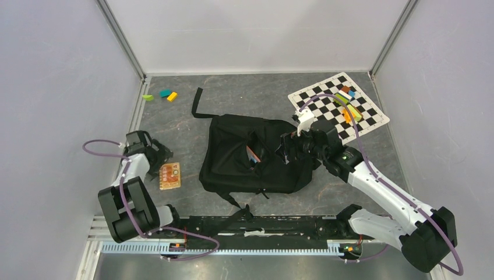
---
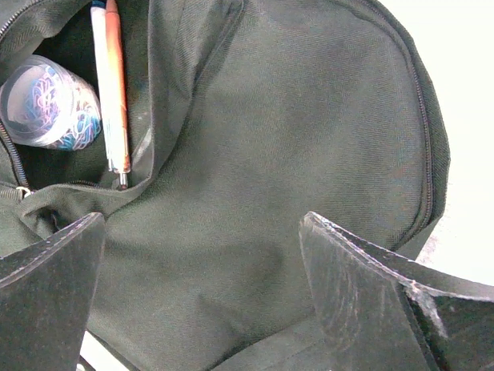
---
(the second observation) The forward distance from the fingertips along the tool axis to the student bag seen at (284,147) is 7.7 centimetres.
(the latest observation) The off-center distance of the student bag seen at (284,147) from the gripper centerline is 5.3 centimetres right.
